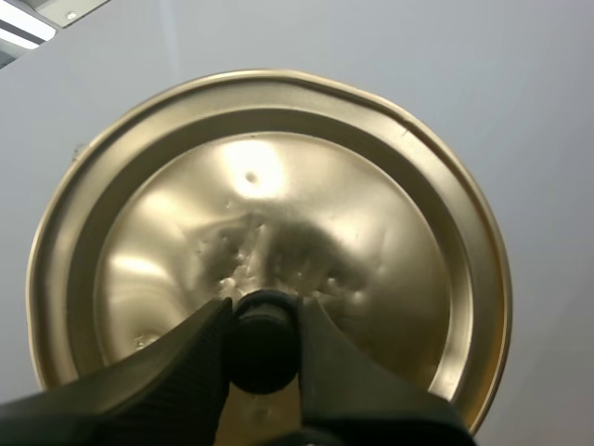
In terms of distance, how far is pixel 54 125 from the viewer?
0.967 feet

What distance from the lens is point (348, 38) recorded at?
31.6 cm

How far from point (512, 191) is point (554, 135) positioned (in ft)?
0.229

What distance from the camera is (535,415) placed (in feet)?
1.513

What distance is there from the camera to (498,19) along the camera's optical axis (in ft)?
1.086

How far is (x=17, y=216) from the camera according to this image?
0.306 m

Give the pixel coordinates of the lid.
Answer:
(390, 214)

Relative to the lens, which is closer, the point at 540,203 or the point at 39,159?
the point at 39,159

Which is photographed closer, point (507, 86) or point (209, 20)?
point (209, 20)

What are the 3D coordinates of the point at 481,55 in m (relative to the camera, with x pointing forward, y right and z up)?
(0.336, 0.168, 0.152)

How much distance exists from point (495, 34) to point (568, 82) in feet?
0.309

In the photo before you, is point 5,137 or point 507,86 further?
point 507,86

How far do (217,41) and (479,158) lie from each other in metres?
0.268

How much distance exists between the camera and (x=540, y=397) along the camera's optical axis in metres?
0.454

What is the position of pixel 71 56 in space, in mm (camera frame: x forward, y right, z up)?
(286, -183, 129)

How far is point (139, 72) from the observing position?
0.295 m

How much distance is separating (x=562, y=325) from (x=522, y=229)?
0.480ft

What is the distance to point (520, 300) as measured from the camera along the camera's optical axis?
411 millimetres
